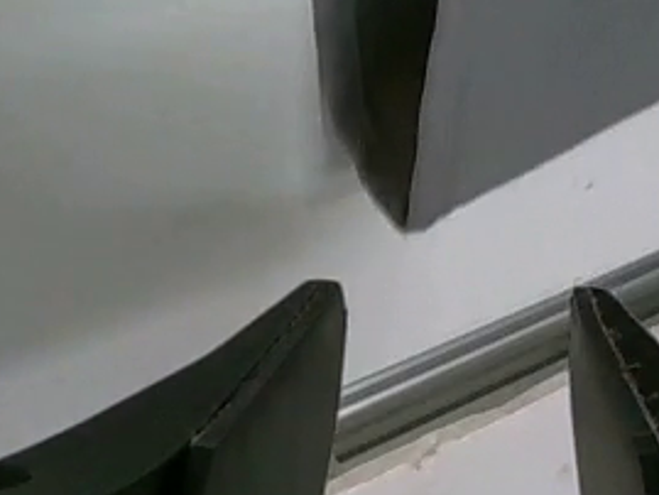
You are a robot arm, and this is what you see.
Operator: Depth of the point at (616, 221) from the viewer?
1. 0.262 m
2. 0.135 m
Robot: 1
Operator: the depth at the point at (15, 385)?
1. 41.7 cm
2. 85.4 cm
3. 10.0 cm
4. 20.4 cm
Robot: 4
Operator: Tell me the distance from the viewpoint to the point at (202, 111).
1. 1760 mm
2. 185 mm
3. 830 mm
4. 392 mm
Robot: 2
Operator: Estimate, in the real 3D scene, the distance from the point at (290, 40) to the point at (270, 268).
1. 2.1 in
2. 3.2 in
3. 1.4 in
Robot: 1
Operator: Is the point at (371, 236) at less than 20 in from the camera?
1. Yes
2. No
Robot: 1
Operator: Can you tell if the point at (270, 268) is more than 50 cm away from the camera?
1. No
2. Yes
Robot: 1
